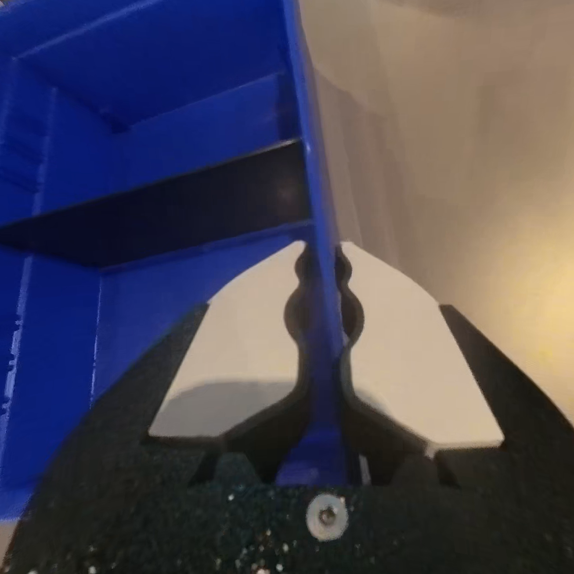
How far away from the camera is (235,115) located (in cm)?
27.5

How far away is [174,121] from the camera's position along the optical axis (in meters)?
0.30

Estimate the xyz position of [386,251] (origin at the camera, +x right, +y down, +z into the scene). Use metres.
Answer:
(0.062, -0.022, 0.212)

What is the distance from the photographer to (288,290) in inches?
3.99

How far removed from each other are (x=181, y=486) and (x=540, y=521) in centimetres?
5.5

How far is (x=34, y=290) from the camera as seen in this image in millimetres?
239

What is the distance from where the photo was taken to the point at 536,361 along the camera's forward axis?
17.1cm

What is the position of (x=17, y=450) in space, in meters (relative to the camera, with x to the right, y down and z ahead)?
(-0.145, 0.089, 0.215)

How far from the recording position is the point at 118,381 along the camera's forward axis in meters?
0.08

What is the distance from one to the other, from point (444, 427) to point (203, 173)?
15.2 centimetres

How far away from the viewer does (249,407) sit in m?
0.07

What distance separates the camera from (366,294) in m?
0.10

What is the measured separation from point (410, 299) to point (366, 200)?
0.476 ft

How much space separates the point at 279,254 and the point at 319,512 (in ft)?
0.25

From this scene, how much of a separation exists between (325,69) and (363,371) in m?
0.26

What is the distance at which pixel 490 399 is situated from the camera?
2.67 inches

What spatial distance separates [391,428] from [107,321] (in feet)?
0.82

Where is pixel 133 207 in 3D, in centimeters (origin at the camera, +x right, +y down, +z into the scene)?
(-8.1, -4.4, 19.8)
